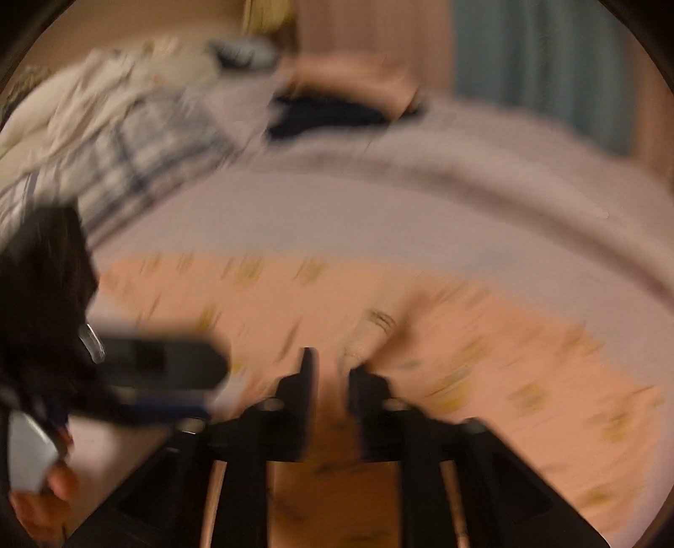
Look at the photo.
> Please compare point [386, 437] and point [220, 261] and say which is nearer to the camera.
point [386, 437]
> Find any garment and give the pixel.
[295, 295]
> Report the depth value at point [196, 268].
21.0 cm
